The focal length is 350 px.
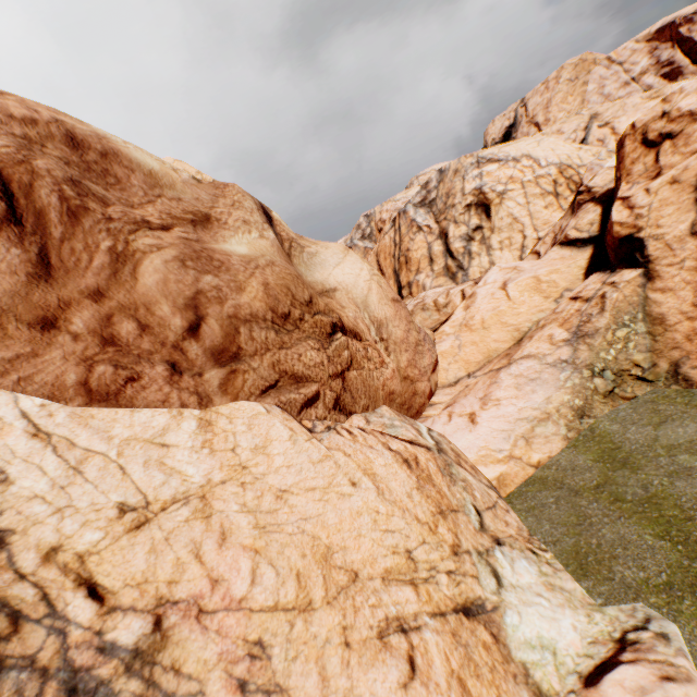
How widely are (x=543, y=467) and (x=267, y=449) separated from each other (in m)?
7.95

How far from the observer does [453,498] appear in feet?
25.2

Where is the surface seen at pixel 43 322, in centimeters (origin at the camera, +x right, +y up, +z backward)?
(-529, 44, -603)

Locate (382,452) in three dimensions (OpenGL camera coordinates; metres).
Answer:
(0.79, -2.38, -7.98)

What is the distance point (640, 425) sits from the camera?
381 inches

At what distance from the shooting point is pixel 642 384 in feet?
35.9

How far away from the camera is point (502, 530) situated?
7.67m

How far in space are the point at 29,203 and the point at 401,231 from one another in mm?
30064

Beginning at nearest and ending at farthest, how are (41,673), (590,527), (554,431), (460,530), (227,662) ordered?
(41,673) < (227,662) < (460,530) < (590,527) < (554,431)

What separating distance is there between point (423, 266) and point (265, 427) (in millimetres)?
25383

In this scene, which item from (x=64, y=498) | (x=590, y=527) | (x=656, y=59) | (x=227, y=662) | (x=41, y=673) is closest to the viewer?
(x=41, y=673)

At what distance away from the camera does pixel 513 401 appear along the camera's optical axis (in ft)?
37.6

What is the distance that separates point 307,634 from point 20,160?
31.0 ft

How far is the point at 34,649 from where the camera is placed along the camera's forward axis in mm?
3518

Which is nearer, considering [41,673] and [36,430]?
[41,673]

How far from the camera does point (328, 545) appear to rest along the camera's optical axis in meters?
5.76

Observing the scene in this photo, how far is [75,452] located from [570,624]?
829 centimetres

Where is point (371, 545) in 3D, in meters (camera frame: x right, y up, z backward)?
(0.40, -3.37, -5.97)

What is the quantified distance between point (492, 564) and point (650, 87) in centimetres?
8209

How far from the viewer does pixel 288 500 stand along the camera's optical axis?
20.6 feet

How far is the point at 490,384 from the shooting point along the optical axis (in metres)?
12.6

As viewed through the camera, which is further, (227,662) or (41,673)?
(227,662)

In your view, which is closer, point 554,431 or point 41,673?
point 41,673
